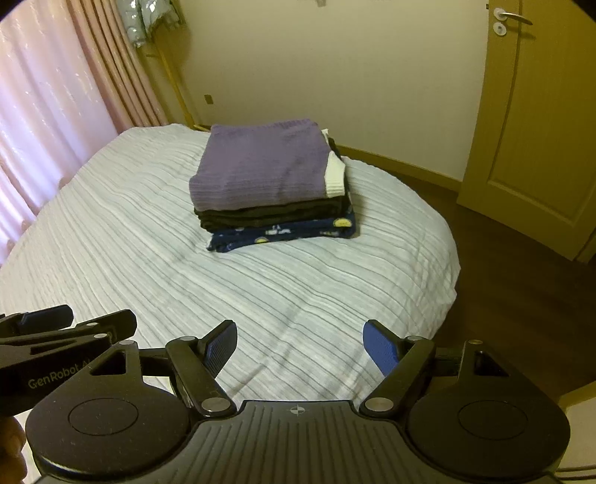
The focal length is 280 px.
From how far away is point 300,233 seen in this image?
1.710ft

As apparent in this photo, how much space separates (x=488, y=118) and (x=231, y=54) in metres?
1.59

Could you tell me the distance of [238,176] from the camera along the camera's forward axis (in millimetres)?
470

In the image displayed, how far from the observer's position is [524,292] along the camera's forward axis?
0.97m

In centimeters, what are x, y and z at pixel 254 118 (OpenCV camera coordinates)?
(-35.6, -103.9, 184.2)

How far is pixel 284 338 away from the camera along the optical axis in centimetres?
40.2

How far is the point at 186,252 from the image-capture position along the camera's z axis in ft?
1.90

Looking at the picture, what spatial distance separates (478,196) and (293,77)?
1231 millimetres

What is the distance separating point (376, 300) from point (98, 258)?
703 millimetres

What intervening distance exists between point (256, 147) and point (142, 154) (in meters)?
0.71

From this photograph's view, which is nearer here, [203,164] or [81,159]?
[203,164]

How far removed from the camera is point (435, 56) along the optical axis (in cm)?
89.9

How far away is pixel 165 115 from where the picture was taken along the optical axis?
1815mm

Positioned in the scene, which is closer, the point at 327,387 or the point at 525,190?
the point at 327,387

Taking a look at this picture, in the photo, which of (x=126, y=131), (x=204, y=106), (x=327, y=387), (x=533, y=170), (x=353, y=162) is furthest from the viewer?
(x=204, y=106)

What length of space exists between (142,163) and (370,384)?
1.02m

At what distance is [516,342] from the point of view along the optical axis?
86.8cm

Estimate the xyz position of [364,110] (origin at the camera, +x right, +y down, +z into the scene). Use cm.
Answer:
(34.1, -82.4, 136.1)

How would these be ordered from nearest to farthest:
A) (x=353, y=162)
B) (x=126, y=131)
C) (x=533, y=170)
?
1. (x=353, y=162)
2. (x=533, y=170)
3. (x=126, y=131)

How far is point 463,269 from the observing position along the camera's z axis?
43.42 inches

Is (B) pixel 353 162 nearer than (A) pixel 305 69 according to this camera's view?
Yes

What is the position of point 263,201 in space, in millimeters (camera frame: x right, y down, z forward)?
(-69, -103, 478)

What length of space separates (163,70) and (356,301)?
7.478 feet
